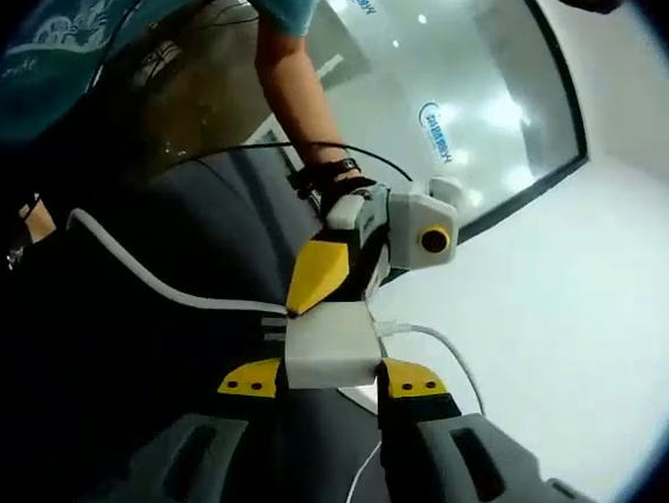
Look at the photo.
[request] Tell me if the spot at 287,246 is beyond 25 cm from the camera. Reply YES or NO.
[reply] YES.
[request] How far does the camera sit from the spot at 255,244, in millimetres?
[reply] Approximately 289 mm.
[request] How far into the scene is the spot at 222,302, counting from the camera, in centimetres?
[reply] I'd estimate 16.2 cm.
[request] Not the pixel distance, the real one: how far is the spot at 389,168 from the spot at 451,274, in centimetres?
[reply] The distance is about 46.6 cm.
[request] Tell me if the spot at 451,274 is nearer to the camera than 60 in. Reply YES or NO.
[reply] YES.
